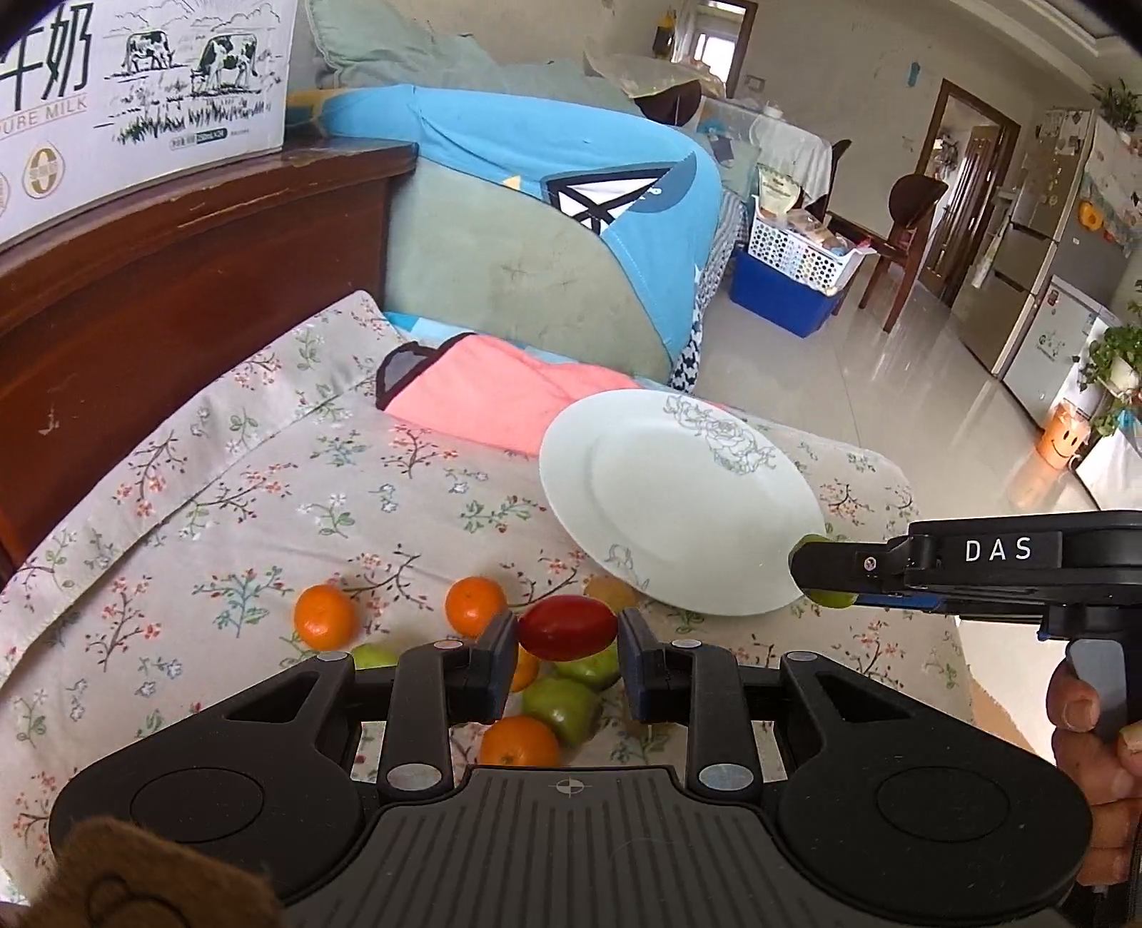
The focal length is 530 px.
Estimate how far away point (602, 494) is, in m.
0.33
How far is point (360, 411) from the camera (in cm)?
37.2
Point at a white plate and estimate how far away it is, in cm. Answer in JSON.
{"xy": [684, 500], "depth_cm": 34.9}
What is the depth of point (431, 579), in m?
0.27
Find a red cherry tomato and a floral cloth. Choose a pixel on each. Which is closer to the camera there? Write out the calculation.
Red cherry tomato: pixel (561, 626), depth ~ 13.5 cm
Floral cloth: pixel (152, 607), depth ~ 21.2 cm
Compare the depths: 13.5 < 21.2
Closer: red cherry tomato
